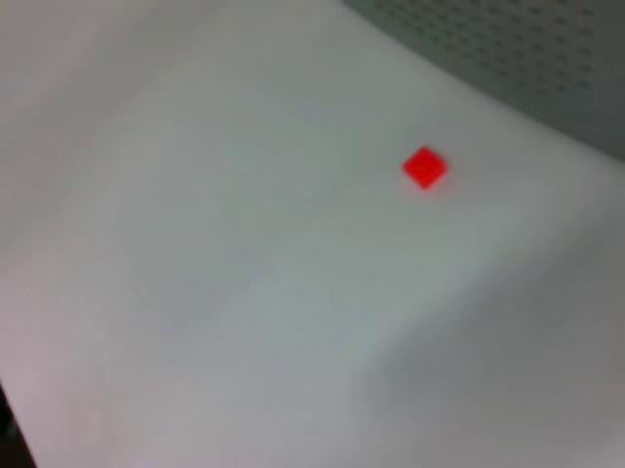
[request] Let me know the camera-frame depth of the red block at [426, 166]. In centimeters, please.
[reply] 30.0 centimeters
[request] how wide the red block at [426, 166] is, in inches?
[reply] 0.7 inches
